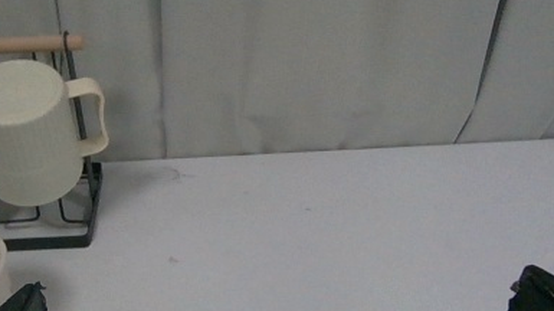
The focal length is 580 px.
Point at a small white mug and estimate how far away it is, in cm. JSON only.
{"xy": [30, 150], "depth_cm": 44.0}
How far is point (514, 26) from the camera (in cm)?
56.9
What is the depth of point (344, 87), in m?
0.612
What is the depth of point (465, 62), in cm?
59.4
